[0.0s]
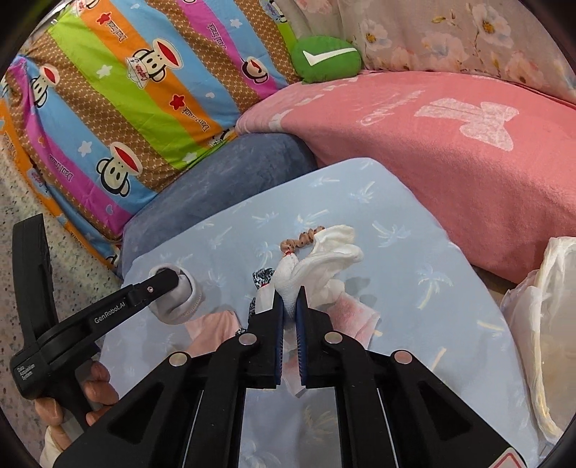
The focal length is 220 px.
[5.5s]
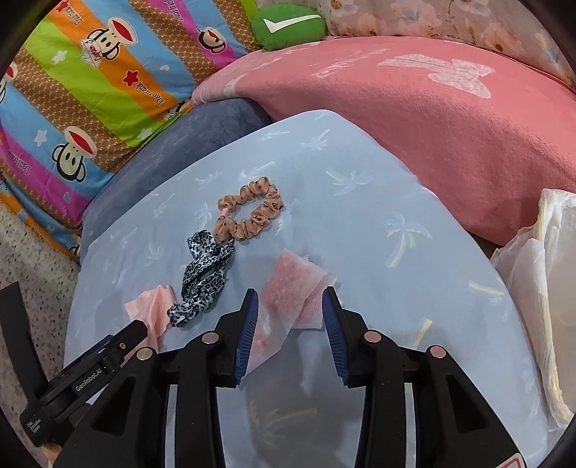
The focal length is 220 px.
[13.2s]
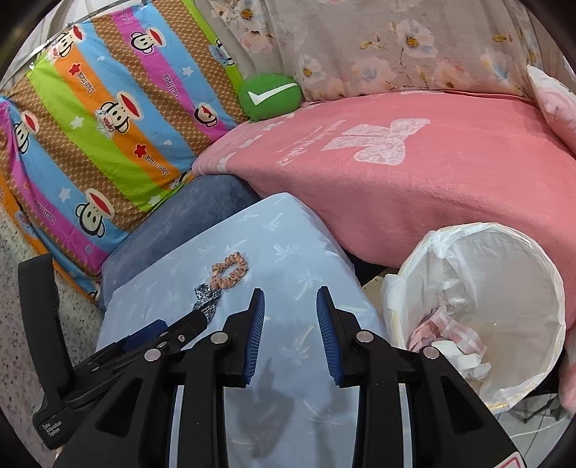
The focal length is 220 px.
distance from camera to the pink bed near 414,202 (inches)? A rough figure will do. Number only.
13
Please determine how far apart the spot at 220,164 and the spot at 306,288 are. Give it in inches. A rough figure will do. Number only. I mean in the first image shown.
29
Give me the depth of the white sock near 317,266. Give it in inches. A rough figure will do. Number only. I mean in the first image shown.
6
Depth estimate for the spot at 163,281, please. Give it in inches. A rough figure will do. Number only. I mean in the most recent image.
18
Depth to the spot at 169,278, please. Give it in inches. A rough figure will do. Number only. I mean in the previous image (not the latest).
9
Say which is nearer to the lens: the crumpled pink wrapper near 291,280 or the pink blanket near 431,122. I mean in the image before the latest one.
crumpled pink wrapper
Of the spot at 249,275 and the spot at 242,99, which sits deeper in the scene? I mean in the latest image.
spot at 242,99
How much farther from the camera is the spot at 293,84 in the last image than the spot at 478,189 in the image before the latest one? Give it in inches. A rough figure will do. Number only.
31
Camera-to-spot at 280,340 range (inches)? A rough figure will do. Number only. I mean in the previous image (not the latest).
5
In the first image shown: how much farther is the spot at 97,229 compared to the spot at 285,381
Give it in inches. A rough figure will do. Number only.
19
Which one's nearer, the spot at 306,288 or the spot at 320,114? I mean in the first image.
spot at 306,288
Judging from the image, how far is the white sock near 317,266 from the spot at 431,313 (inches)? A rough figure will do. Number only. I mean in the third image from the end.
5
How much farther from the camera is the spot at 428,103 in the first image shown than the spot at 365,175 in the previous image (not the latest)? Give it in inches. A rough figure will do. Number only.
6
